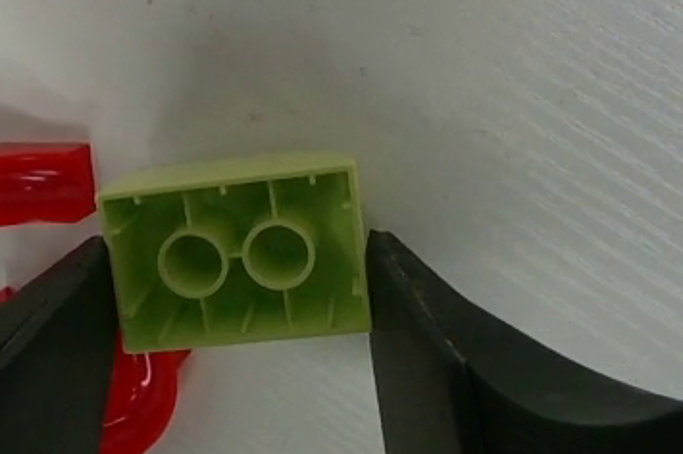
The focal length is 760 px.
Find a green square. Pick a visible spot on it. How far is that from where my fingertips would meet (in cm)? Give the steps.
Where the fingertips would meet: pixel (244, 252), depth ~ 14.9 cm
Green square: pixel (231, 252), depth ~ 13.9 cm
Forward = object depth - fingertip depth = 13.9 - 14.9 = -1.0 cm
Right of the fingertips ~ -0.2 cm
Down from the fingertips ~ -0.1 cm
Straight-line distance = sqrt(forward**2 + right**2 + down**2) = sqrt((-1.0)**2 + (-0.2)**2 + (-0.1)**2) = 1.0 cm
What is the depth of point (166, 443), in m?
0.178
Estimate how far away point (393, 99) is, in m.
0.144
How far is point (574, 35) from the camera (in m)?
0.132
